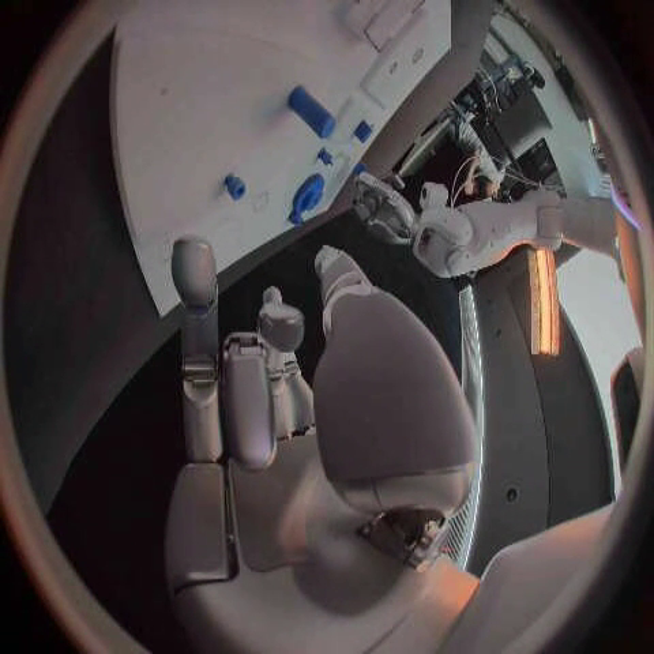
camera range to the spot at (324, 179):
11 in
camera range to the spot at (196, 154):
3 in
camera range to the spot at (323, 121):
4 in
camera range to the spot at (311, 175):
9 in
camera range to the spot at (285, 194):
9 in
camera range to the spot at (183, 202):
4 in
